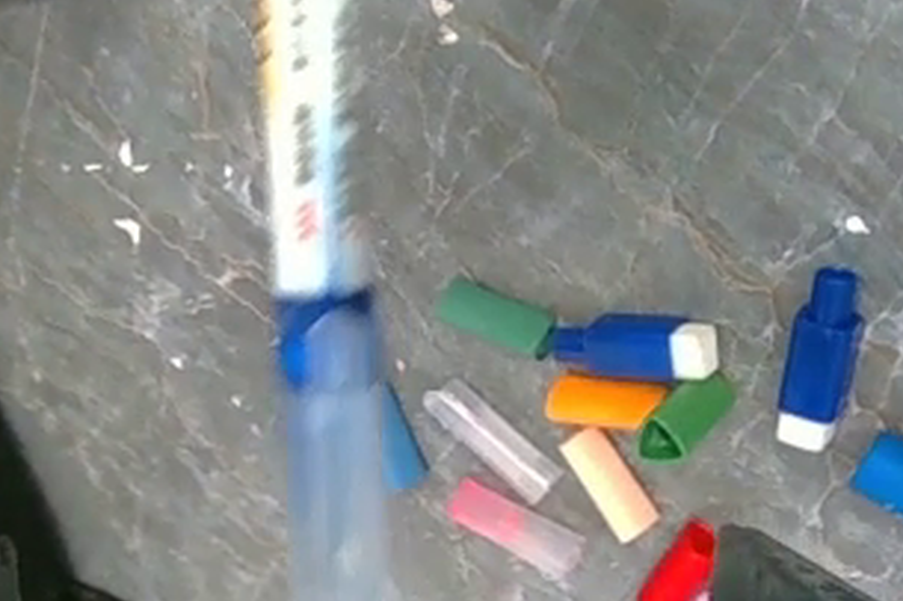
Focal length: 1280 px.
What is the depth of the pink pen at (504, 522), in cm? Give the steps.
Actual span ≈ 3.9 cm
Endpoints: (455, 495), (576, 563)
Span in the image = √((576 - 455)² + (563 - 495)²) = 139 px
Depth = focal length × actual span / span in the image = 1280 × 3.9 / 139 = 35.9 cm
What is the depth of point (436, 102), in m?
0.32
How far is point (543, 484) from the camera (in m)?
0.34
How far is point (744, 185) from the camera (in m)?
0.28
